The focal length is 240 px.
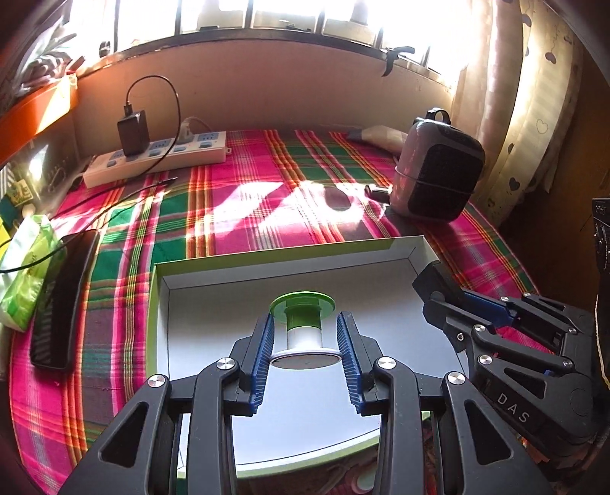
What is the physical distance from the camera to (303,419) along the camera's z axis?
12.9cm

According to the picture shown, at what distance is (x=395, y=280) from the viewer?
0.701ft

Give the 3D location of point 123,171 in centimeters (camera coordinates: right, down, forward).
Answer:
(-27.3, -13.2, 25.8)

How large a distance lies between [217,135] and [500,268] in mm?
483

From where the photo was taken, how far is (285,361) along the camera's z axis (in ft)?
0.310

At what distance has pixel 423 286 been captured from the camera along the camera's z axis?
15.0 cm

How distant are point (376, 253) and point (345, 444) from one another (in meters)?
0.162

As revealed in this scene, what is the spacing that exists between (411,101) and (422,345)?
0.552m

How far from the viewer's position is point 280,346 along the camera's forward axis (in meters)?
0.161

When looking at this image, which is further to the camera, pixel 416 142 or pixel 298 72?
pixel 298 72

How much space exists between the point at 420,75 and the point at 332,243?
540 millimetres

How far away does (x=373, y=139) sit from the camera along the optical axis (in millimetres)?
413

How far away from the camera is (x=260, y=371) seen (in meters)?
0.080

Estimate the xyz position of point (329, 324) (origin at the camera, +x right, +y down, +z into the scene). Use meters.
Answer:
(0.020, 0.051, 0.178)

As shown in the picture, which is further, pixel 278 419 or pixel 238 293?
pixel 238 293

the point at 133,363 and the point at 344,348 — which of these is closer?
the point at 344,348

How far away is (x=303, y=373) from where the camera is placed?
15.0 centimetres

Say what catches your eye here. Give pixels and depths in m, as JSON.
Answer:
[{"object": "green-capped spool", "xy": [302, 327], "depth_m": 0.103}, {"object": "power strip", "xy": [184, 156], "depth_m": 0.282}, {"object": "white box", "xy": [160, 304], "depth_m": 0.147}]
